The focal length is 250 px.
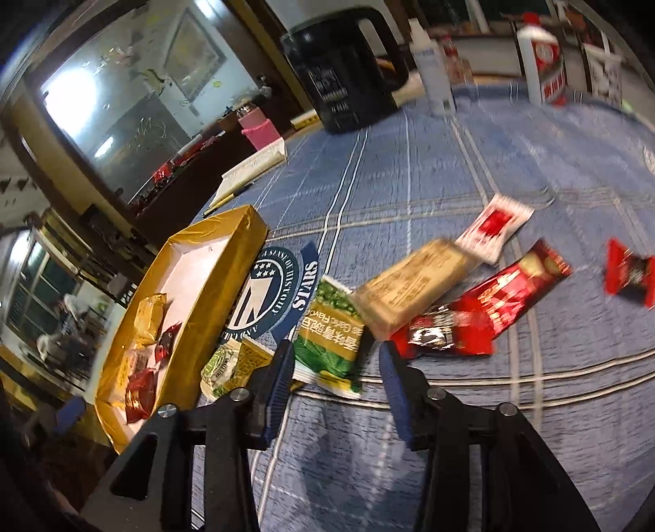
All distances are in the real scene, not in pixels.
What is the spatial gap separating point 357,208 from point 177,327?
253mm

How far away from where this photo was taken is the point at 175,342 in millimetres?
253

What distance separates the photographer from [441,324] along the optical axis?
0.427 ft

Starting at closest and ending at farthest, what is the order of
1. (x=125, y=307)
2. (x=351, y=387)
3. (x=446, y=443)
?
(x=446, y=443) < (x=351, y=387) < (x=125, y=307)

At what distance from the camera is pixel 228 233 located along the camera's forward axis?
325mm

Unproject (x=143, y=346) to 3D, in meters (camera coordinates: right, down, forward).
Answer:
(-0.263, 0.090, 0.265)

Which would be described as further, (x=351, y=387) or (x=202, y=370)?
(x=202, y=370)

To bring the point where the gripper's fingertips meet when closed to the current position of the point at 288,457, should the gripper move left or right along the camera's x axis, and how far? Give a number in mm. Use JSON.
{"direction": "left", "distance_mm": 30}

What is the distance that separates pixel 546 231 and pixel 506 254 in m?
0.046

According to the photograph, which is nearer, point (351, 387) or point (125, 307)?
point (351, 387)

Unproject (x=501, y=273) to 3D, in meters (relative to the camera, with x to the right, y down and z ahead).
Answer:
(0.105, -0.005, 0.133)

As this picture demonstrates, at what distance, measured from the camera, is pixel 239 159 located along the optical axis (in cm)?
127.7

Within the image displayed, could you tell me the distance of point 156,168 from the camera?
3.579 feet

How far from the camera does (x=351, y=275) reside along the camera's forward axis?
0.656 feet

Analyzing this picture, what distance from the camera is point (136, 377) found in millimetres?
211

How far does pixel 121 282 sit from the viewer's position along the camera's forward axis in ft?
5.514

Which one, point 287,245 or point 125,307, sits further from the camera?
point 125,307

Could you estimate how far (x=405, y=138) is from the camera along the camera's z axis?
0.997 feet

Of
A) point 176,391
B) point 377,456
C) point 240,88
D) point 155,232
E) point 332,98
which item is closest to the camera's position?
point 377,456

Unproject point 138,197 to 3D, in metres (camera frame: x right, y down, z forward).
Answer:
(-1.122, -0.481, 1.064)

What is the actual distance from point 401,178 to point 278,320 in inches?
7.61

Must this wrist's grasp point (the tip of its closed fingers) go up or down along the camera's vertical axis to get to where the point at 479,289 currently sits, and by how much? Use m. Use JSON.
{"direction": "up", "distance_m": 0.032}

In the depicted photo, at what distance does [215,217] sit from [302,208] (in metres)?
0.125

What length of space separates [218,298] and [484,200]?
0.260m

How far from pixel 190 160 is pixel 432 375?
1.496 meters

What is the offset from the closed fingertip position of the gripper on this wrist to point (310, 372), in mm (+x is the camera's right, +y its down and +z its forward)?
(-16, 19, 17)

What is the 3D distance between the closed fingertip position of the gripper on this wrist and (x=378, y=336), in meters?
0.025
